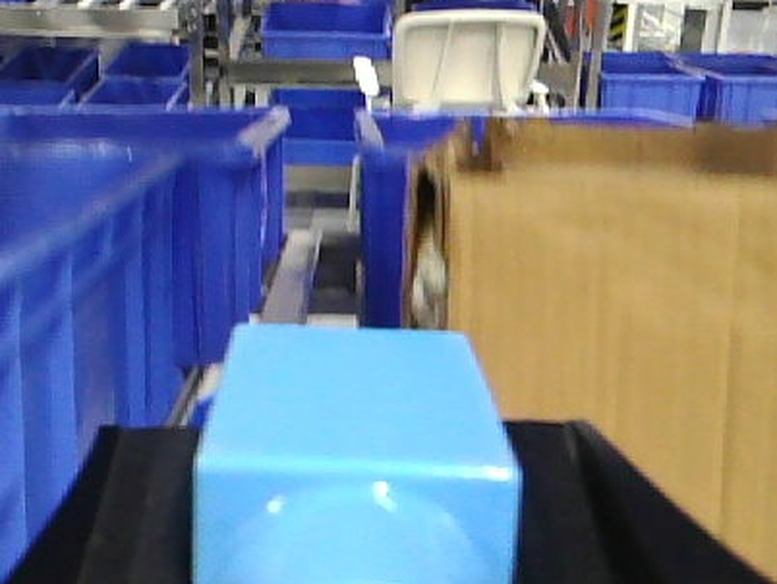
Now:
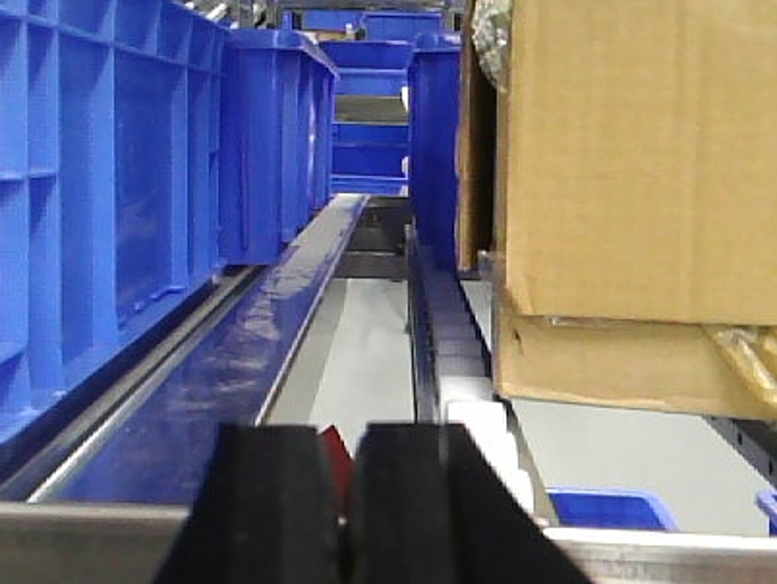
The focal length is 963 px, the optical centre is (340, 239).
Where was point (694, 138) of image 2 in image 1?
[613, 410]
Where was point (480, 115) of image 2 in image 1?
hidden
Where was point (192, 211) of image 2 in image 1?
[148, 355]
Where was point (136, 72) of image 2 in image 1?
[92, 293]
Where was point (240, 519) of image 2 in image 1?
on the gripper
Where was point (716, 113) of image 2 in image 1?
[632, 389]
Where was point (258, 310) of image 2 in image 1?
hidden
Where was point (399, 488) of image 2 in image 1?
on the gripper
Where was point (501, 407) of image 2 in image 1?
out of view
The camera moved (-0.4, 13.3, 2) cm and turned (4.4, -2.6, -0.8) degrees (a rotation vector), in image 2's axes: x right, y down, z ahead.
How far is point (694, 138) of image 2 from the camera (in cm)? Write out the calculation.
Same point in image 1: (613, 410)
Lens distortion: small
Corrected for the turn = (613, 410) rotated by (-4.4, 2.6, 0.8) degrees = (663, 495)
Parallax in y = 495 - 138 = 357 px
Pixels from centre = 495 - 239 = 256 px
Depth = (focal length · move down - pixels from centre · move ahead) / parallax = (963 · 13.3 - 256 · 2) / 357 = (12807.9 - 512) / 357 = 12295.9 / 357 = 34.4 cm
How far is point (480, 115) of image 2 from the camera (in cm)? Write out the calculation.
Same point in image 1: hidden, so can't triangulate
Depth by eye ≈ 38.0 cm
